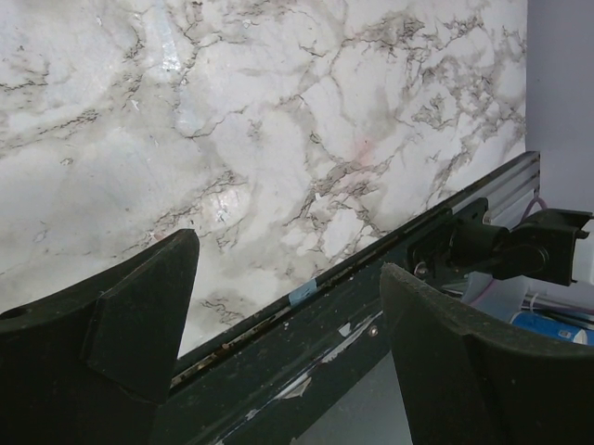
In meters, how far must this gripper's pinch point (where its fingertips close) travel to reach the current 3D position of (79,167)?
0.142

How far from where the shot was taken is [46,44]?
0.616ft

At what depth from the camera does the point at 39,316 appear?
2.79 inches

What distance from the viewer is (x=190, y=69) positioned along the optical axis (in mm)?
237

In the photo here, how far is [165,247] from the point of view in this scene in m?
0.130

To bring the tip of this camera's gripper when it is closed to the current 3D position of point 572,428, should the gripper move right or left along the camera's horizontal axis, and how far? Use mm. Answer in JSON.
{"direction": "right", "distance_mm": 46}

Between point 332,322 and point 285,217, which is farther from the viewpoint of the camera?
point 332,322

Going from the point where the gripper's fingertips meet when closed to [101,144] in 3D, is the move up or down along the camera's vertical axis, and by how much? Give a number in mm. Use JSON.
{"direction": "up", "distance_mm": 67}

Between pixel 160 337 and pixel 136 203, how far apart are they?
0.138 meters

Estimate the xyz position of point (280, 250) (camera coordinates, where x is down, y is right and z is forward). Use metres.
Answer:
(0.020, -0.016, 0.308)

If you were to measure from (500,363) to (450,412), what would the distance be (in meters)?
0.027

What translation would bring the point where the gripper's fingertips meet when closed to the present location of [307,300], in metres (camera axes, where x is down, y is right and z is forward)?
(0.051, 0.014, 0.196)

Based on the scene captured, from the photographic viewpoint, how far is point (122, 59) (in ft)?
0.694

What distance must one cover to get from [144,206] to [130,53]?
92 mm

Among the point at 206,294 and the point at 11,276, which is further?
the point at 206,294

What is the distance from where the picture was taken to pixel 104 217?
0.217 metres

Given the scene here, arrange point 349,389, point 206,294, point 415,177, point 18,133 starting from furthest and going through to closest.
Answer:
point 415,177, point 349,389, point 206,294, point 18,133

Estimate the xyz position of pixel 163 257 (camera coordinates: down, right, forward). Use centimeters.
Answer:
(1.0, -4.6, 12.4)

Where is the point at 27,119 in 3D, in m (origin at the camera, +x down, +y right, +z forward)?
(-0.056, -0.142, 0.187)

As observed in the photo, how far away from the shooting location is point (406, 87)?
0.388 metres

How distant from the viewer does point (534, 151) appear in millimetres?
648

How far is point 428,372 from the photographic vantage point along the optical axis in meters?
0.096

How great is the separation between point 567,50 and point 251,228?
60.3 centimetres

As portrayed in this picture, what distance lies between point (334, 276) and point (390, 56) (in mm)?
229

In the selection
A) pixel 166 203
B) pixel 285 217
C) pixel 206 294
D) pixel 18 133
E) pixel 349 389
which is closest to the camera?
pixel 18 133

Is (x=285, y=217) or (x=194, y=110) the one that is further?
(x=285, y=217)

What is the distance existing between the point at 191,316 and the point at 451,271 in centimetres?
35.9
